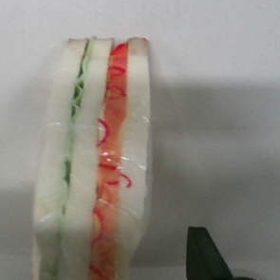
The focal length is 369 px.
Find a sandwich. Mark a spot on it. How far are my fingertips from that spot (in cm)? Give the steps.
Where the fingertips would meet: at (81, 232), depth: about 16.3 cm
Sandwich: at (95, 184), depth: about 15.5 cm
Forward = object depth - fingertip depth = 15.5 - 16.3 = -0.8 cm
Right of the fingertips: about 0.6 cm
Down from the fingertips: about -2.3 cm
Distance = sqrt(forward^2 + right^2 + down^2) = sqrt((-0.8)^2 + 0.6^2 + (-2.3)^2) = 2.5 cm
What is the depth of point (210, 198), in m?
0.236
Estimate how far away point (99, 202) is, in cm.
15.1
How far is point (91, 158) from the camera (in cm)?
16.2
